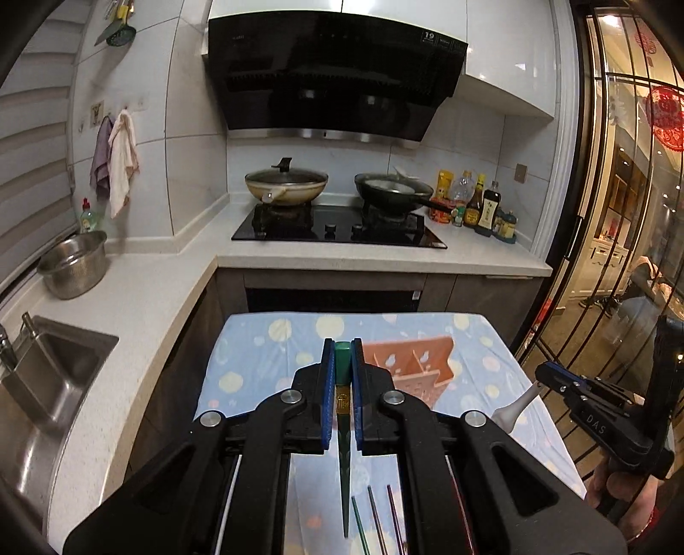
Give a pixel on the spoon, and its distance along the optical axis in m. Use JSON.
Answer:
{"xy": [513, 408], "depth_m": 0.177}

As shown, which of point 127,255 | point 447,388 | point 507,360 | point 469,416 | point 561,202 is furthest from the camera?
point 561,202

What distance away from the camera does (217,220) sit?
959 mm

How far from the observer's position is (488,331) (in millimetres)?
614

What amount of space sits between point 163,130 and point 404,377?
80.7cm

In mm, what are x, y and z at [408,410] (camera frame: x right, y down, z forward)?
(19, 39, 68)

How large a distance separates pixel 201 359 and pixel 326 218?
70.9 centimetres

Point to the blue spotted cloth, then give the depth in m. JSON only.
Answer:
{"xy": [265, 354], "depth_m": 0.490}

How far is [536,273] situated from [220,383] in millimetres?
1158

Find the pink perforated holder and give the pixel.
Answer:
(411, 372)

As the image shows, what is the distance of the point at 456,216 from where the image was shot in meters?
1.164

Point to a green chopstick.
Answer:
(344, 461)

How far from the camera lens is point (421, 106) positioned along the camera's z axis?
0.898 meters

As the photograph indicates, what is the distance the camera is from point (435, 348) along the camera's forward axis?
1.274 feet

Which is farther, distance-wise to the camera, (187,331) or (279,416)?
(187,331)

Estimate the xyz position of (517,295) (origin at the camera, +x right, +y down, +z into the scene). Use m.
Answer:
(0.754, 0.080, 0.954)

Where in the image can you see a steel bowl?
(73, 265)

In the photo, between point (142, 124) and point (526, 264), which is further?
point (526, 264)

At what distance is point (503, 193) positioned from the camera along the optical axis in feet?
3.943

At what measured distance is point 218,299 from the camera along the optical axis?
794mm

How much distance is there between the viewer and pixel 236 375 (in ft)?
1.426

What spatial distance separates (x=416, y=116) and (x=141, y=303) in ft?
3.882
